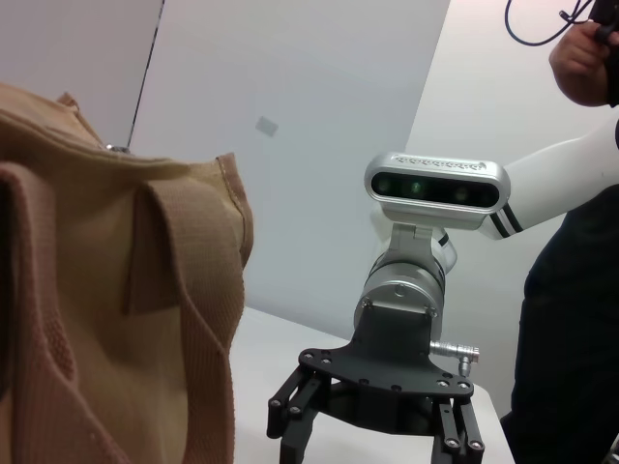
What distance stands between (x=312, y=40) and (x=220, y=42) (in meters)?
0.145

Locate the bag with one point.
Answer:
[98, 320]

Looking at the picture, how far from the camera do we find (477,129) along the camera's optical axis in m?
1.811

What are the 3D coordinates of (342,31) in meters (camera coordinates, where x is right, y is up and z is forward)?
(0.061, 0.314, 0.915)

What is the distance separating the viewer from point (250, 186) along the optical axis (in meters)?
0.968

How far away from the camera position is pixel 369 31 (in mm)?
914

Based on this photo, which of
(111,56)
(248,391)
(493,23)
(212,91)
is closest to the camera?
(248,391)

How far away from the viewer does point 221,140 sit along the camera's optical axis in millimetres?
956

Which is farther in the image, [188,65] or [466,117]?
[466,117]

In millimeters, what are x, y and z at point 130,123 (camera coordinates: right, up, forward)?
(-270, 174, 925)

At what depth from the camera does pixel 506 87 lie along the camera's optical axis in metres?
1.787

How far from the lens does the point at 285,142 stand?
95.3cm

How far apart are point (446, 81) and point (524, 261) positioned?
613 millimetres

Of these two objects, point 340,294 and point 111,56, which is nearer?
point 111,56

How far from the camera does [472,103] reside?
179.8 centimetres

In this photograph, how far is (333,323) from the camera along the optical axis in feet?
3.303

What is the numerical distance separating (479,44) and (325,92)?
3.349ft

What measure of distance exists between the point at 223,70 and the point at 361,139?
24.4 centimetres
